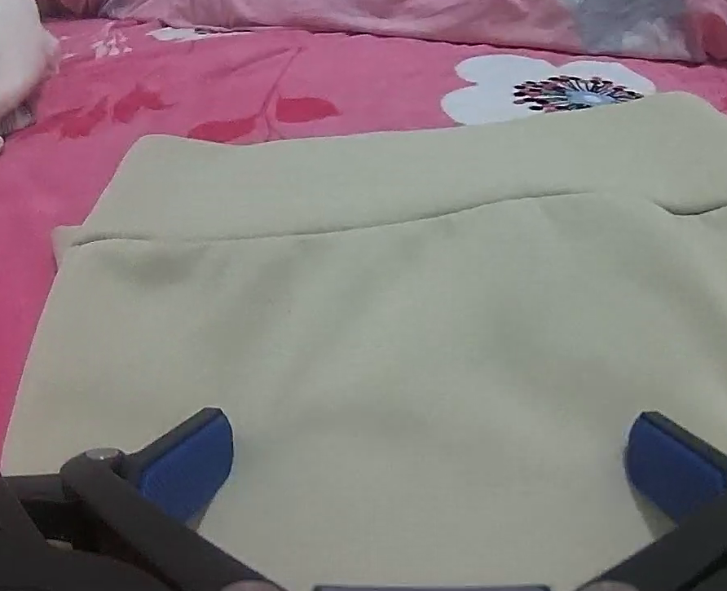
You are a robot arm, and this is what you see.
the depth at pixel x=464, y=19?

22.3 in

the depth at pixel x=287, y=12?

24.6 in

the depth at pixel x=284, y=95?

17.3 in

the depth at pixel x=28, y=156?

14.0 in

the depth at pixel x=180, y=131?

15.0 in

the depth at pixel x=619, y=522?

5.0 in

